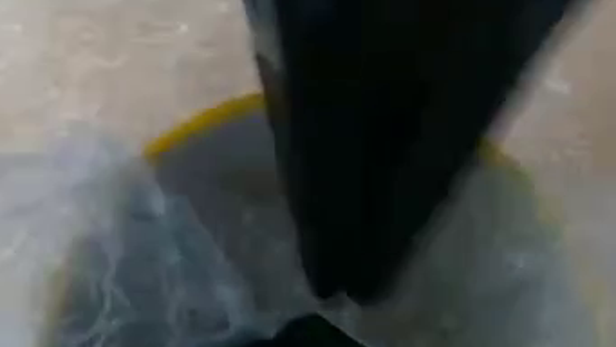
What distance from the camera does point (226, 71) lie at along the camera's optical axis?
212 mm

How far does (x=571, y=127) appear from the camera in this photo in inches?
9.06

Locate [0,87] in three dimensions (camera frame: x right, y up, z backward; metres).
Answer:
(-0.107, 0.031, -0.194)

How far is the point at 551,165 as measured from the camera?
0.735ft

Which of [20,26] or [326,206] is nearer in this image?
[326,206]

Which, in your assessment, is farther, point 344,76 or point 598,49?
point 598,49

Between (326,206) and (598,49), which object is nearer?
(326,206)

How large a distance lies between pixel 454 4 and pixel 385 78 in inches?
0.46

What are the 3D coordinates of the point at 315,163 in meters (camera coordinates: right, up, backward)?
(0.001, 0.001, -0.084)

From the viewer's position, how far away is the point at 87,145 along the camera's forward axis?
7.64 inches

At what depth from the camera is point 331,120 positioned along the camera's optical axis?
8.1 centimetres

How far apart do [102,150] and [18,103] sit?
0.112 feet

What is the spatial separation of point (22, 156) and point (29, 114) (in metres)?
0.015

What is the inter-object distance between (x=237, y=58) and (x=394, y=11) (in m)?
0.143

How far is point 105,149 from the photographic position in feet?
0.639

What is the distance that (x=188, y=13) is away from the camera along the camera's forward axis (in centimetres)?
21.6

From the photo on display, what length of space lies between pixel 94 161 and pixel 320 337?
13.3 centimetres

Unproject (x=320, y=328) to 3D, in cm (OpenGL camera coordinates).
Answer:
(0.2, -2.4, -9.0)

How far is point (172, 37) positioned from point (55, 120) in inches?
2.03

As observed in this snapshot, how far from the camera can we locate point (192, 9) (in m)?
0.216

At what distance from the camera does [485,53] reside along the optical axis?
81 mm
